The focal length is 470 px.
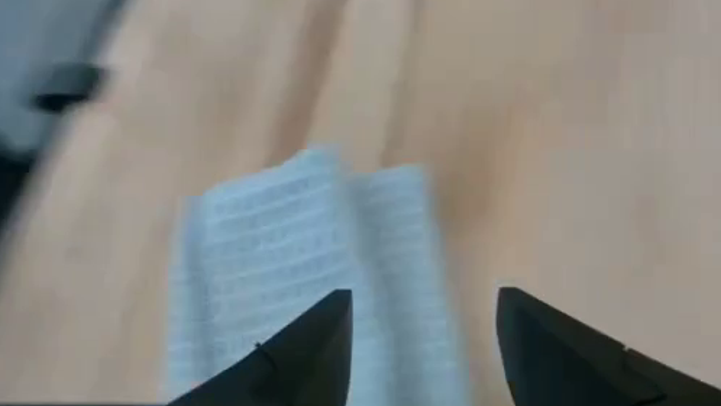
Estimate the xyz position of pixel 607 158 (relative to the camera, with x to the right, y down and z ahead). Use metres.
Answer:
(0.098, -0.018, 0.184)

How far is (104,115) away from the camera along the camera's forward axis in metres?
0.315

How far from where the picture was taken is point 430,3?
25.4 cm

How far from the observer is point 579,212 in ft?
0.585

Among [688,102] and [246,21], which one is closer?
[688,102]

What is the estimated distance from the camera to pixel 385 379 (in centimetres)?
16.1

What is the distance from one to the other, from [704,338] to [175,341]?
0.204m

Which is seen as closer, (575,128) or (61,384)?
(575,128)

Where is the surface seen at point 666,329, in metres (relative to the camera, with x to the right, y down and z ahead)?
(0.103, 0.043, 0.151)

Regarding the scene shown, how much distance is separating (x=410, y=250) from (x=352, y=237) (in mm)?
24

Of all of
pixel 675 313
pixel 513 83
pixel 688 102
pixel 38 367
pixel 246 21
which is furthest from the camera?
pixel 246 21

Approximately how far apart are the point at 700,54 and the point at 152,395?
27.7cm

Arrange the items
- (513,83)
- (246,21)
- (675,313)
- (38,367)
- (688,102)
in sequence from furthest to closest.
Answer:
1. (246,21)
2. (38,367)
3. (513,83)
4. (688,102)
5. (675,313)

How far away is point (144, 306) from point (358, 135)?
0.136 meters

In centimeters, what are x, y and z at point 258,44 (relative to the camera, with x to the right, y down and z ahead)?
(-6.1, -9.5, 29.1)

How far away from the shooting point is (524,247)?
180 mm

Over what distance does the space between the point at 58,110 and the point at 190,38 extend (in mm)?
109

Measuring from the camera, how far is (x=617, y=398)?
58 millimetres

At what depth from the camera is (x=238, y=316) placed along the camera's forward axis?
19.4 centimetres

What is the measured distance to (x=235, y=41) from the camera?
0.300 m

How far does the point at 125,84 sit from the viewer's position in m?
0.321

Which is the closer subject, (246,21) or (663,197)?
(663,197)

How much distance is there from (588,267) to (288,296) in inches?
4.53
